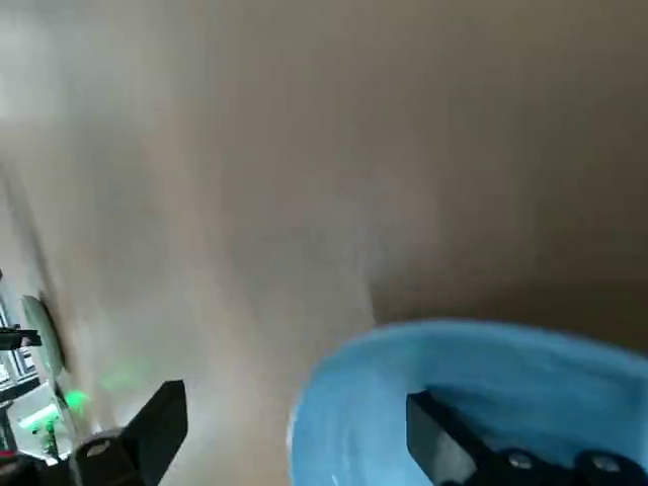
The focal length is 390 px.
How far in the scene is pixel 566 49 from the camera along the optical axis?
7.9cm

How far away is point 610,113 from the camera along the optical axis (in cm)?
7.7

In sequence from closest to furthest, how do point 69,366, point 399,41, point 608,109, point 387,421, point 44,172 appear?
point 608,109 < point 399,41 < point 387,421 < point 44,172 < point 69,366

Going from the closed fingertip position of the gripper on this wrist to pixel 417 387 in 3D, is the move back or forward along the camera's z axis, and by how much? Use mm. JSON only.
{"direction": "back", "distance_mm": 20}

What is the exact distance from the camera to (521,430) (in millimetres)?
114

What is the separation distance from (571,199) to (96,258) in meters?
0.432

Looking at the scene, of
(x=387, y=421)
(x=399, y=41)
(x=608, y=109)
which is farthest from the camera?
(x=387, y=421)

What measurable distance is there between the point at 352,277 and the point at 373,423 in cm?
6.1

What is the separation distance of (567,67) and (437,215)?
4.4cm

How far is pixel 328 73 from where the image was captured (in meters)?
0.123

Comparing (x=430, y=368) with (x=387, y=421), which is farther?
(x=387, y=421)

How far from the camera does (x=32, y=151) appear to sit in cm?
50.4

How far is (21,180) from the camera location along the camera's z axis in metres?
0.611

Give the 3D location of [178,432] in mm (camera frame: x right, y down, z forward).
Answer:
(-49, 63, 131)

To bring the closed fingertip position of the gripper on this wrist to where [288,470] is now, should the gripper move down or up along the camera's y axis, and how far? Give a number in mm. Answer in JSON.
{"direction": "down", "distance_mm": 71}

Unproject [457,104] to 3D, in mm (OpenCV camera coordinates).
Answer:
(33, -35, 97)

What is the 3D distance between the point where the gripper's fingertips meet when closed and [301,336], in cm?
2.1

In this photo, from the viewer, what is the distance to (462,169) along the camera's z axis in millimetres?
101

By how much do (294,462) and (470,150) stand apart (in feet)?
0.489

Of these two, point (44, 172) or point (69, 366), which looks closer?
point (44, 172)

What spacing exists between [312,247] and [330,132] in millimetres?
44

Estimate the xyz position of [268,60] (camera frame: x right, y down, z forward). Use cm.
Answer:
(-2.0, -6.6, 14.0)

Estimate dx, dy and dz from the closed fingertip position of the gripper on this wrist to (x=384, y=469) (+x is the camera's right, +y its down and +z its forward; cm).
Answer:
(3.2, 3.6, 0.1)

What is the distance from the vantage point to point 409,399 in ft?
0.433

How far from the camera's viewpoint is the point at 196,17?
166 mm

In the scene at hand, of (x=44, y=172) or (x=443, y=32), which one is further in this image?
(x=44, y=172)
